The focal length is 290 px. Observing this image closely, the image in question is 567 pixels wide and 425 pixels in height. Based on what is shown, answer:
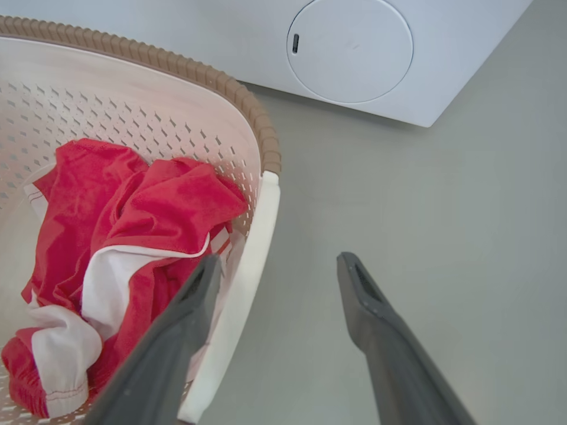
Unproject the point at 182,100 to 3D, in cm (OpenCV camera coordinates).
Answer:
(-7.0, -7.8, 20.7)

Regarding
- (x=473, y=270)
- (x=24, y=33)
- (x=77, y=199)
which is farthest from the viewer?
(x=473, y=270)

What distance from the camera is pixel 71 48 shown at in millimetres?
194

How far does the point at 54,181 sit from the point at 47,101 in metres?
0.069

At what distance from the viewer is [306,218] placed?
0.306 m

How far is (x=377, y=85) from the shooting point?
292 millimetres

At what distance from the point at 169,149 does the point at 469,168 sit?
0.321 m

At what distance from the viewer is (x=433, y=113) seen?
0.991ft

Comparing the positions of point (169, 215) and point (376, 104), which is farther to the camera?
point (376, 104)

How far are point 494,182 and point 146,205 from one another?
360mm

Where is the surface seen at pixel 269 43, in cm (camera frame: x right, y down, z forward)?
(-1.3, -15.7, 28.3)

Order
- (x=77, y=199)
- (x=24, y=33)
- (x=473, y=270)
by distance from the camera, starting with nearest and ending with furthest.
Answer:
(x=24, y=33), (x=77, y=199), (x=473, y=270)

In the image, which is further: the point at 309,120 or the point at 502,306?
the point at 309,120

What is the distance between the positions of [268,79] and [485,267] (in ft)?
0.968

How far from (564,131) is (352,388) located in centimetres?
40.9

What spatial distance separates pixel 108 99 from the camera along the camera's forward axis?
0.738ft

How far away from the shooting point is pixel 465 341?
262 millimetres

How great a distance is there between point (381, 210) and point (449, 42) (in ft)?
0.503

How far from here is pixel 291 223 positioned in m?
0.302

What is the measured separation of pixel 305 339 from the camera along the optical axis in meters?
0.257

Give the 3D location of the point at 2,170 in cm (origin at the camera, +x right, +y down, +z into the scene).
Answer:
(-23.4, -3.5, 23.3)

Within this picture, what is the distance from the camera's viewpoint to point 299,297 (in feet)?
0.892

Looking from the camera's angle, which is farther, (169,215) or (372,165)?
(372,165)
